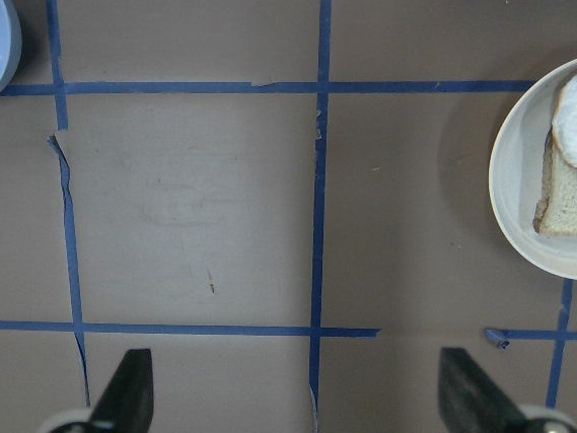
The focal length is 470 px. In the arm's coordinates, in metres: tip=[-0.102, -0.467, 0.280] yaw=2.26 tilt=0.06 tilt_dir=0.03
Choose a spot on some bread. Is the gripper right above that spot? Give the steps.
Bread: pixel (555, 215)
Spot straight below the gripper: (281, 204)
Offset right in the picture ≈ 0.242 m
Offset up in the picture ≈ -0.009 m
Picture right, in the arm's axes = (cos(yaw), sin(yaw)) = (cos(2.26), sin(2.26)) = (-0.636, 0.772)
Picture up, in the arm's axes = (-sin(yaw), cos(yaw)) = (-0.772, -0.636)
Move = offset right × picture right + offset up × picture up = 0.242 × (-0.636, 0.772) + (-0.009) × (-0.772, -0.636) = (-0.147, 0.193) m
Goal = tip + move = (-0.102, -0.467) + (-0.147, 0.193) = (-0.249, -0.274) m
Length of the move = √((-0.147)² + 0.193²) = 0.243 m
Lined up (within 0.02 m)? 0.243 ≥ 0.02, so no
